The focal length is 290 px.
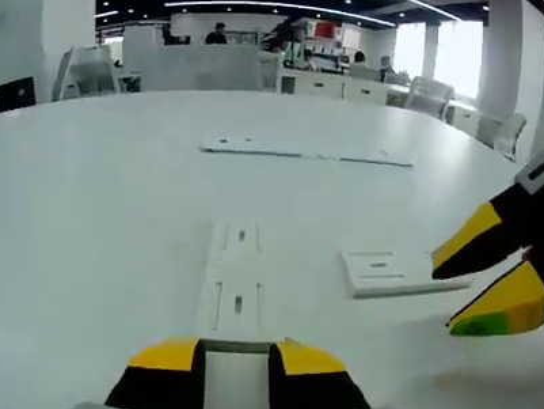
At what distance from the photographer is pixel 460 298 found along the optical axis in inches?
6.09

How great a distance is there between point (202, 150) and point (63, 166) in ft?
0.590

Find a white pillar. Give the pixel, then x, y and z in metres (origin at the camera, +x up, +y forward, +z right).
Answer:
[29,19], at (1.581, 1.343, -1.936)

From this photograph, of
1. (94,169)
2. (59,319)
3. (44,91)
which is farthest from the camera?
(44,91)

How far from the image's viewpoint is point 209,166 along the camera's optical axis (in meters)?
0.299

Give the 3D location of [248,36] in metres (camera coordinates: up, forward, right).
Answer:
(3.507, 5.245, -0.373)

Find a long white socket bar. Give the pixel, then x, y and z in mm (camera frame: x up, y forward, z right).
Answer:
(307,154), at (63, 357, 45)

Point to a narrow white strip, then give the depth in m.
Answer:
[235,277], 0.160 m

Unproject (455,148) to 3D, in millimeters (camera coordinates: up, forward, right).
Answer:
(117, 520, 400)

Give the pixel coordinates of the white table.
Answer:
(10,264)

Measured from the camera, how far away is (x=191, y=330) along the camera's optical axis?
124mm

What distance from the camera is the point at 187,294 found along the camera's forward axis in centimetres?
14.5

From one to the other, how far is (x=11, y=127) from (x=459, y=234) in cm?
86.5

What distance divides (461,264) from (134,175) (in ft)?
0.929

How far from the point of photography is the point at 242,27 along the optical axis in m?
5.200

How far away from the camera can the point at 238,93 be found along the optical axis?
2.653 feet

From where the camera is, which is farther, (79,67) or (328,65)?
(328,65)

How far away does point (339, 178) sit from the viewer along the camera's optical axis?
0.986 feet

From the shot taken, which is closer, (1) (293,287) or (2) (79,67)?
(1) (293,287)

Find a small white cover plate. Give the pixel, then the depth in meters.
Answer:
(387, 271), 0.174 meters

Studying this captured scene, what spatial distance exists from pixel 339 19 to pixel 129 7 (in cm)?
458.7

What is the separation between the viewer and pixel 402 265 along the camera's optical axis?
0.179 meters
